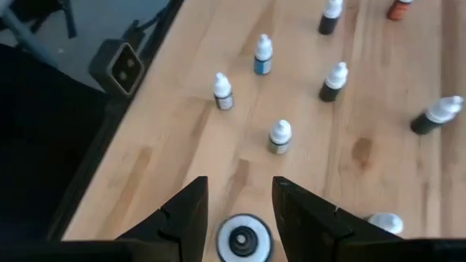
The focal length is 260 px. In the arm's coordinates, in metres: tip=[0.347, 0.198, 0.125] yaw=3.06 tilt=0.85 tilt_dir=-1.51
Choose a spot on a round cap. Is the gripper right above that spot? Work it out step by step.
Round cap: at (240, 241)
Spot straight below the gripper: (253, 230)
Gap right in the image ≈ -0.012 m
Gap up in the image ≈ -0.009 m
Image right, in the arm's axes = (cos(yaw), sin(yaw)) = (cos(3.06), sin(3.06)) = (-0.997, 0.082)
Image up, in the arm's axes = (-sin(yaw), cos(yaw)) = (-0.082, -0.997)
Move = gap right × image right + gap up × image up = -0.012 × (-0.997, 0.082) + (-0.009) × (-0.082, -0.997) = (0.013, 0.008) m
New position = tip + move = (0.347, 0.198) + (0.013, 0.008) = (0.360, 0.206) m
Distance to move = √(0.013² + 0.008²) = 0.015 m
Lined up (within 0.02 m)? 0.015 < 0.02, so yes
